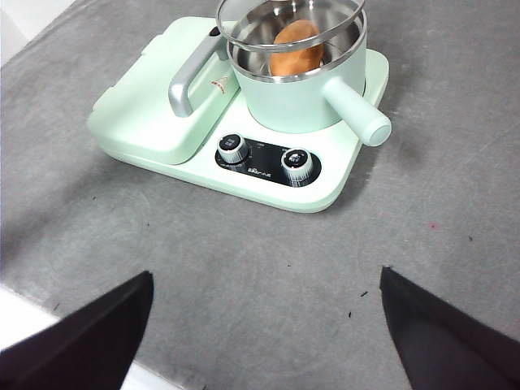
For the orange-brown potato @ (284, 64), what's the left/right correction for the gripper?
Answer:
2.0 centimeters to the right
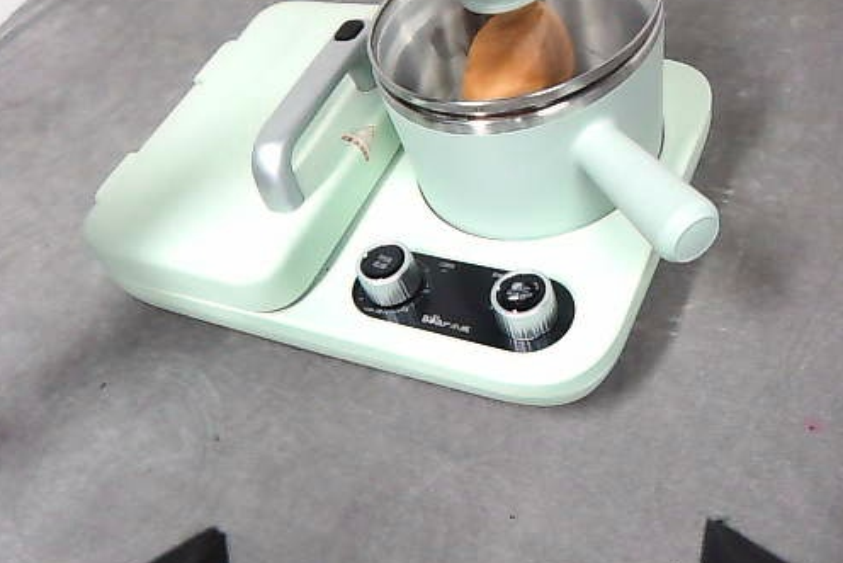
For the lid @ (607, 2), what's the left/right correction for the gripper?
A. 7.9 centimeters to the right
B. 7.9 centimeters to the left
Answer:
A
